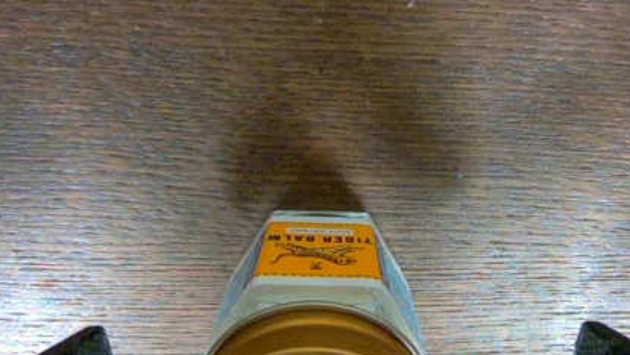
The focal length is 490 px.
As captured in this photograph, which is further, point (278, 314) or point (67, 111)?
point (67, 111)

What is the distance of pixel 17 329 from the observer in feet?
0.455

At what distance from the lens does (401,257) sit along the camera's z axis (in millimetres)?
125

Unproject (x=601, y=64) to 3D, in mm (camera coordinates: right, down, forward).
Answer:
(65, -25, 106)

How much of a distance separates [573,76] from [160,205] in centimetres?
10.2

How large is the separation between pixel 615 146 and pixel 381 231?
6.0 cm

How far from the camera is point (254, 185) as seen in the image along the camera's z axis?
0.121 metres

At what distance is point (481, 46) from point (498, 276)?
5.9cm

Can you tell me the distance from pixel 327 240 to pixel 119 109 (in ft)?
0.187

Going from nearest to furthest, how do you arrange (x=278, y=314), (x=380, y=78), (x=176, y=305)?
(x=278, y=314)
(x=380, y=78)
(x=176, y=305)

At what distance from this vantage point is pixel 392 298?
0.090m

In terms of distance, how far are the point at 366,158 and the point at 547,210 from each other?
0.047 meters

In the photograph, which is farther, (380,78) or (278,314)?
(380,78)

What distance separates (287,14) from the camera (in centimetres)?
10.7

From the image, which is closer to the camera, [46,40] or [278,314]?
[278,314]

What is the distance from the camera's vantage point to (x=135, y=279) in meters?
0.131

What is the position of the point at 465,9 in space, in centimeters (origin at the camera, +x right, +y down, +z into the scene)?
(3.3, -3.6, 10.4)

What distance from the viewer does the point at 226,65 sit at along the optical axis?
0.112m

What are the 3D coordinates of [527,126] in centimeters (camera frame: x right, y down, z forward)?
(5.0, -1.2, 11.2)

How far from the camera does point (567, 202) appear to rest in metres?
0.118

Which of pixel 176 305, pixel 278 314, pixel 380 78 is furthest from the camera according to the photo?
pixel 176 305

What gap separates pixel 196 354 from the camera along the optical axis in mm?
139

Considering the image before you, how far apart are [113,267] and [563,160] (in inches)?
4.57
